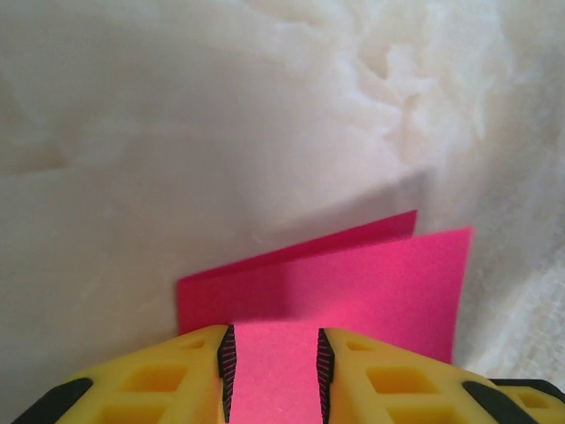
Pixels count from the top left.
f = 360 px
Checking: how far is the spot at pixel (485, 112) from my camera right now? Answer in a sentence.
The camera's distance to the spot at pixel (485, 112) comes out to 5.7 inches.
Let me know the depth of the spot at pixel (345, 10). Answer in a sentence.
From where the picture was taken, the spot at pixel (345, 10) is about 3.5 inches away.
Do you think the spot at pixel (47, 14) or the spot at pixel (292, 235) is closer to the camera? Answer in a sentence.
The spot at pixel (47, 14) and the spot at pixel (292, 235) differ in depth, and the closer of them is the spot at pixel (47, 14).
